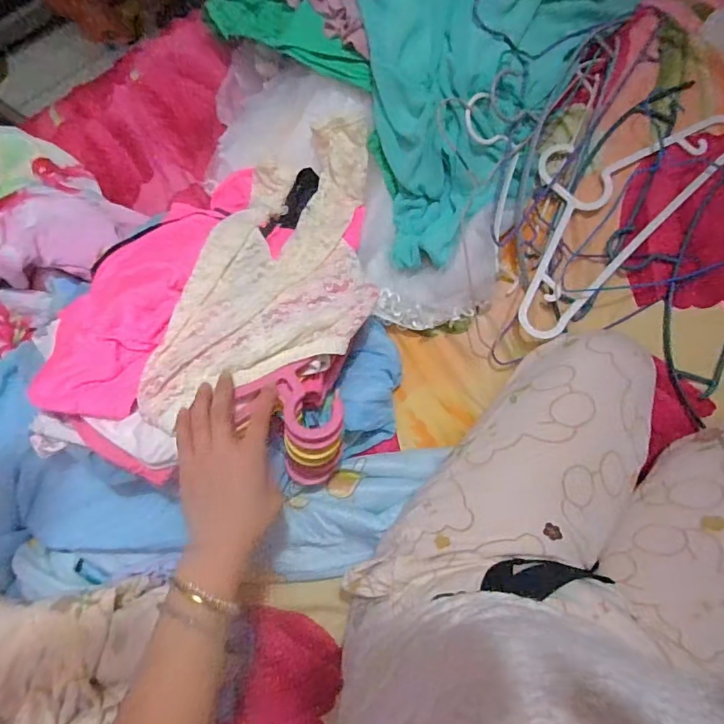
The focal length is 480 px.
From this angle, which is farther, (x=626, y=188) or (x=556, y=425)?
(x=626, y=188)

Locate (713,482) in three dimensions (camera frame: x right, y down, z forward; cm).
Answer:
(35.7, 12.2, 46.4)

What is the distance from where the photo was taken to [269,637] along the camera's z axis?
2.022 feet

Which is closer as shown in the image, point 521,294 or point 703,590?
point 703,590

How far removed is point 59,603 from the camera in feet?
1.75

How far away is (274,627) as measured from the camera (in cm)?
61.6

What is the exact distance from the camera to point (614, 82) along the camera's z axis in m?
0.60

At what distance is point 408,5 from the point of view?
1.824ft

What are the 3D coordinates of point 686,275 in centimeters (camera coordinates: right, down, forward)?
(40.7, -10.9, 57.6)

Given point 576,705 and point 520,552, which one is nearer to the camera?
point 576,705

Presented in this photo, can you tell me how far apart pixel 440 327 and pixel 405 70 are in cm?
31.1

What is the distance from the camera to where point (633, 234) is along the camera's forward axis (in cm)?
58.8

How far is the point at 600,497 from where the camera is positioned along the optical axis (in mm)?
476

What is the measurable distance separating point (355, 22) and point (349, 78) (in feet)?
0.19

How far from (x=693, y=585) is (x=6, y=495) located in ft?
2.40

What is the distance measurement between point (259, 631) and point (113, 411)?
13.41 inches

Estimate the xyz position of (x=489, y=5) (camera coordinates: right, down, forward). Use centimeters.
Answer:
(14.8, -41.0, 53.9)

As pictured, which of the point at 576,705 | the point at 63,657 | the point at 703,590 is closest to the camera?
the point at 576,705

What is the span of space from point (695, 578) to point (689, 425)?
0.610 ft

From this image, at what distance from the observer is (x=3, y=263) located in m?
0.61

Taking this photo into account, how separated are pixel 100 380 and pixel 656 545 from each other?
23.29 inches

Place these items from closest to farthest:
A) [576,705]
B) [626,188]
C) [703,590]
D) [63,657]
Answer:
1. [576,705]
2. [703,590]
3. [63,657]
4. [626,188]

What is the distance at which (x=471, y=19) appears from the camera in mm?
540
